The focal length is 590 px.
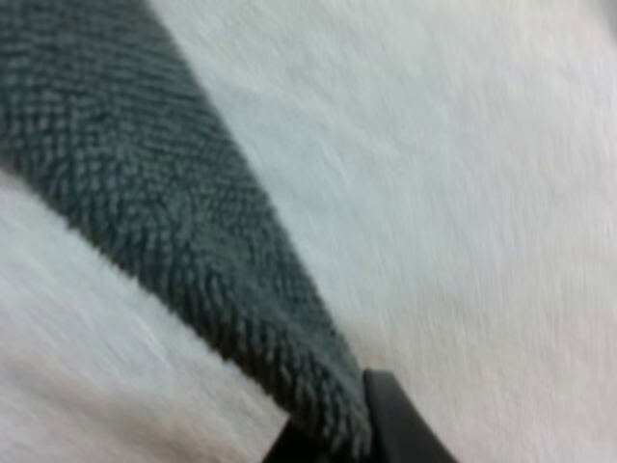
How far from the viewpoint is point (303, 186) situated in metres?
0.277

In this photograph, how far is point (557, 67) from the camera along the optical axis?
0.338 m

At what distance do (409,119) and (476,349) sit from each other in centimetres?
12.0

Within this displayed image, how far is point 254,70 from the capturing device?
27.9 cm

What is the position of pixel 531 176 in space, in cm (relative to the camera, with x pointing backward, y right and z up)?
(-31.9, 11.7, 3.5)

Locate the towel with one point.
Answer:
(165, 193)

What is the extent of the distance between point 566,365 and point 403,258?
10.3 cm

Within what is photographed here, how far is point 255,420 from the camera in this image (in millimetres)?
250

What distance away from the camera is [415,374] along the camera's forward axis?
10.90 inches

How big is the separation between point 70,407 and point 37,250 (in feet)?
0.209

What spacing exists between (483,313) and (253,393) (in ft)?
0.399

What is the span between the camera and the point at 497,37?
328mm

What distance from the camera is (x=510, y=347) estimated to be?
295 millimetres

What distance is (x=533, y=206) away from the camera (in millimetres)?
315

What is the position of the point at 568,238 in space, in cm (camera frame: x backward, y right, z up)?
(-31.8, 13.6, 0.1)
